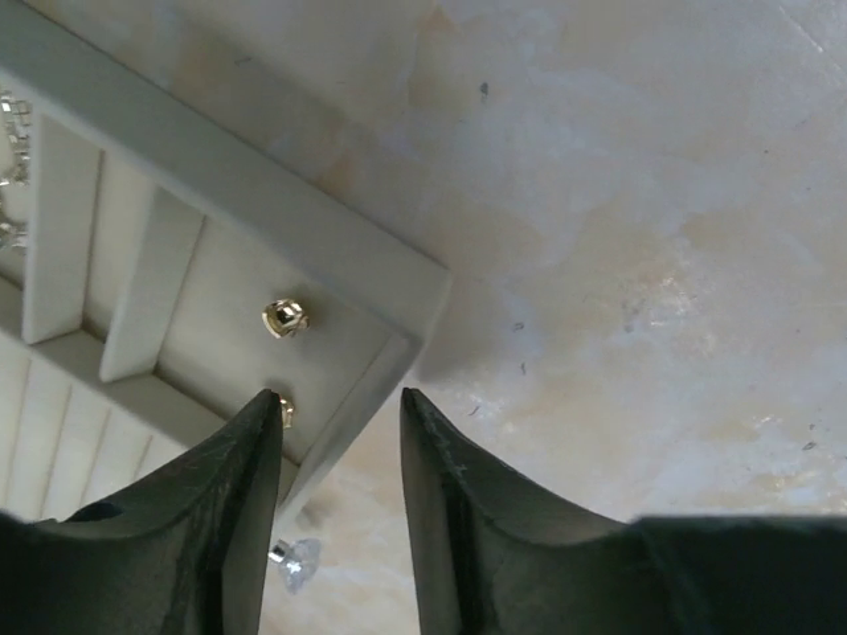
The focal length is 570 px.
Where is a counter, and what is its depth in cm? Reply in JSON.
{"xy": [654, 199], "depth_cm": 11.4}
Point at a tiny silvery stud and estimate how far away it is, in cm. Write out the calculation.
Pixel: (295, 562)
Opposite edges: (279, 571), (320, 547)
Apparent size = sqrt((320 - 279)^2 + (571 - 547)^2) = 48 px
Real size: about 1.6 cm
Distance = focal length * real size / apparent size = 570 * 1.6 / 48 = 19.0 cm
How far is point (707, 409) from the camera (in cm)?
13.3
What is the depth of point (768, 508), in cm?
14.2
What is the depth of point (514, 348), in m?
0.141
